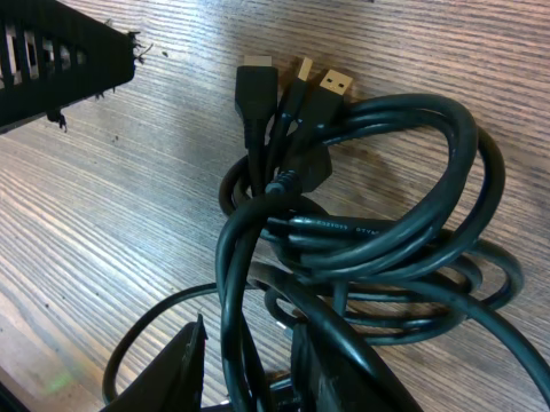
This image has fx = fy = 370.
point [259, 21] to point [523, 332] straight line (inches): 7.4
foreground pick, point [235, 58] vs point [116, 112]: point [235, 58]
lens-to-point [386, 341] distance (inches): 7.1
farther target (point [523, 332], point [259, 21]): point [259, 21]
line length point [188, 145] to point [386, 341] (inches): 5.9
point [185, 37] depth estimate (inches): 8.3
